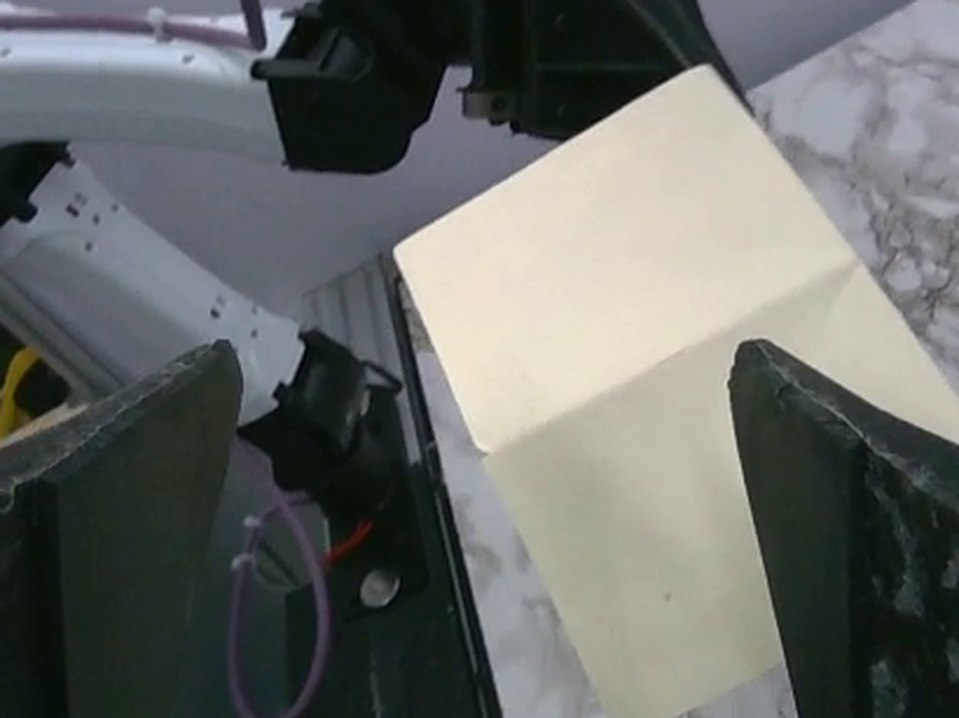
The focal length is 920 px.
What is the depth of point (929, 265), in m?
0.636
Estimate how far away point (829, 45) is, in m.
0.930
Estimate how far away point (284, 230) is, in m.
0.902
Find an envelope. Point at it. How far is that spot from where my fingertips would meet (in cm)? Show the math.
Where the fingertips would meet: pixel (481, 361), depth ≈ 14.9 cm
Envelope: pixel (590, 293), depth ≈ 23.6 cm
Forward = object depth - fingertip depth = 23.6 - 14.9 = 8.7 cm
Right of the fingertips ≈ 2.5 cm
Down from the fingertips ≈ -0.6 cm
Total distance = √(forward² + right² + down²) = √(8.7² + 2.5² + (-0.6)²) = 9.1 cm
